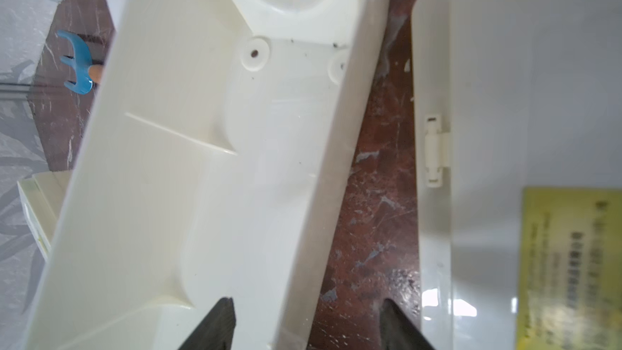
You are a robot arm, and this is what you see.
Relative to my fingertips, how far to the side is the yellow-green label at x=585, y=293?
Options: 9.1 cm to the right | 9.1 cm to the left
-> 9.1 cm to the right
